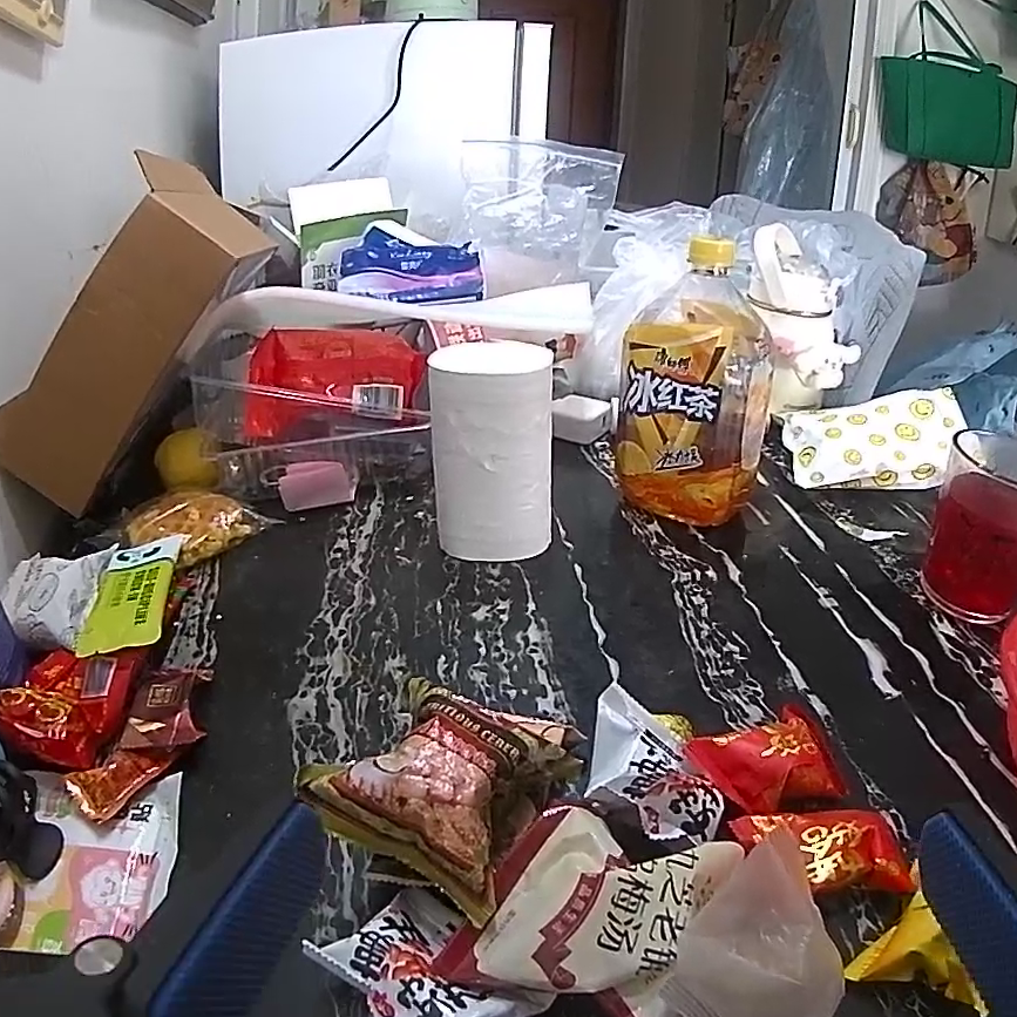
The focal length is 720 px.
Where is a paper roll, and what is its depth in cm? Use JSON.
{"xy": [490, 393], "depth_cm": 39.3}
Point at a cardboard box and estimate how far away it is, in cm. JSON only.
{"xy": [184, 250], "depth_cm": 37.1}
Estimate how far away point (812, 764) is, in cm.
30.4
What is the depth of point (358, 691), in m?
0.356
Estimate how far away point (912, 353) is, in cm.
207.9
